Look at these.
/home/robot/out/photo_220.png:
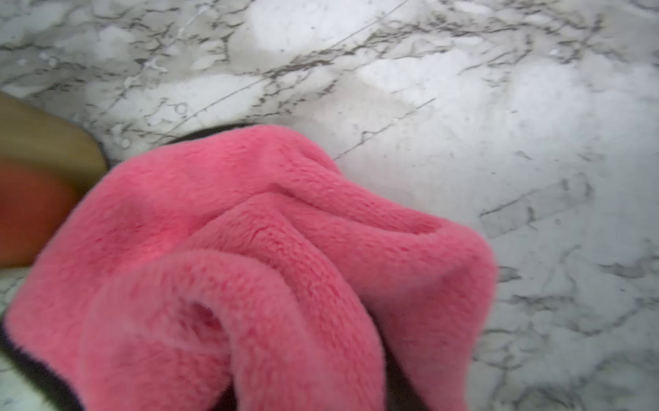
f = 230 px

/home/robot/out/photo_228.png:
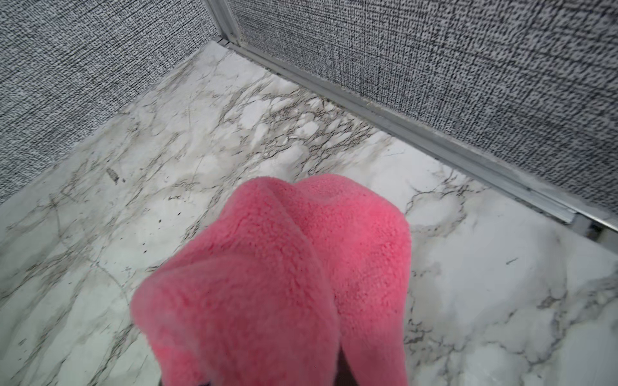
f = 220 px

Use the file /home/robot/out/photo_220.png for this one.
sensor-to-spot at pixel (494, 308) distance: 94 mm
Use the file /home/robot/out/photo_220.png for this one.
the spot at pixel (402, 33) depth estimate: 109 mm
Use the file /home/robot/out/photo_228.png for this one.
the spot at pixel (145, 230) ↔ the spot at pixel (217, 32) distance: 422 mm
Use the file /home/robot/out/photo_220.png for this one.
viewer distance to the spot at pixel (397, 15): 110 mm
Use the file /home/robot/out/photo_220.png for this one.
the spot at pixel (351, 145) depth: 102 mm
